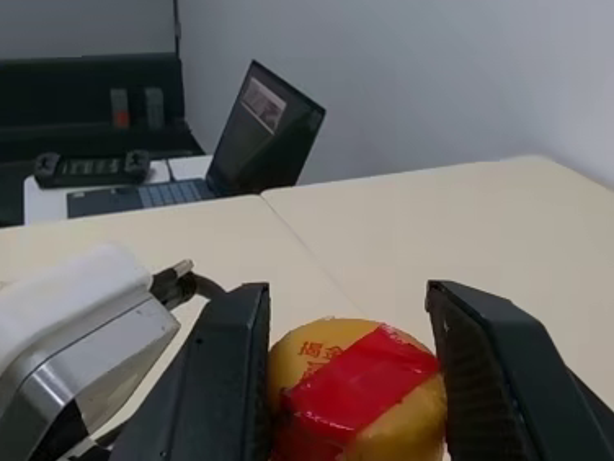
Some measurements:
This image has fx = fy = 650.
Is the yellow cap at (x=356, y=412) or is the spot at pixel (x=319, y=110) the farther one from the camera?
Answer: The spot at pixel (x=319, y=110)
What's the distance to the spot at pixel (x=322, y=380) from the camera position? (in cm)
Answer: 8.7 cm
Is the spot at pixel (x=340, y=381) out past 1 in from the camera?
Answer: Yes
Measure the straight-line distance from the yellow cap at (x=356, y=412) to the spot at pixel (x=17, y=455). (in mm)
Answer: 72 mm
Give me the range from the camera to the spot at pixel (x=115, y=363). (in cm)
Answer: 12.0 cm
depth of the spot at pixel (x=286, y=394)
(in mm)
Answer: 85 mm
